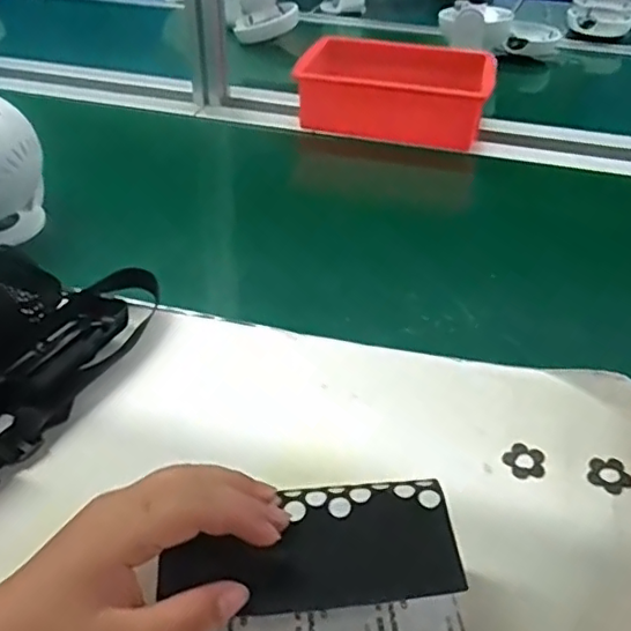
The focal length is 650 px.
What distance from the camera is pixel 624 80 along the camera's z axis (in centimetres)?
123.1

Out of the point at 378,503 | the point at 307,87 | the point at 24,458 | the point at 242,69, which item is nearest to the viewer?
the point at 378,503

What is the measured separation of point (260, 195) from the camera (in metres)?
0.954

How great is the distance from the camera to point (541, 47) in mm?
1060

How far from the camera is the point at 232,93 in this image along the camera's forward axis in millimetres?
911

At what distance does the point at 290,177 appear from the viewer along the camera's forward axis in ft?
3.082

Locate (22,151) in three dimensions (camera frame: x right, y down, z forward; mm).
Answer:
(-258, -144, 568)

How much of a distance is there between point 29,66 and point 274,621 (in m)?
0.934

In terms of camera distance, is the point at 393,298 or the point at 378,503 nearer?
the point at 378,503

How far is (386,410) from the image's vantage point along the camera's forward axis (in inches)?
17.60

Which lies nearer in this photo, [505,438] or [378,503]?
[378,503]

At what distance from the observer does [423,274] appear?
0.943m

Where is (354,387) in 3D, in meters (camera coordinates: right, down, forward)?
(0.028, 0.052, 0.464)

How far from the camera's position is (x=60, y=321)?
481 millimetres

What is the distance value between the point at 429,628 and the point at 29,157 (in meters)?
0.506

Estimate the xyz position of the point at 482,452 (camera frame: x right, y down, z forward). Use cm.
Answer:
(10.9, 9.0, 42.2)

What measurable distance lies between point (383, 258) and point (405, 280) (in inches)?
1.81

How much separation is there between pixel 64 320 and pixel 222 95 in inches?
20.69

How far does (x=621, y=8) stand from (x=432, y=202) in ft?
2.268

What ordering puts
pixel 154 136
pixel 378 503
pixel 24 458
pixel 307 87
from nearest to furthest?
1. pixel 378 503
2. pixel 24 458
3. pixel 307 87
4. pixel 154 136

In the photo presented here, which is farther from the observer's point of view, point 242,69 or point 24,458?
point 242,69

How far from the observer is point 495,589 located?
1.120 feet

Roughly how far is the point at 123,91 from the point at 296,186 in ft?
0.910
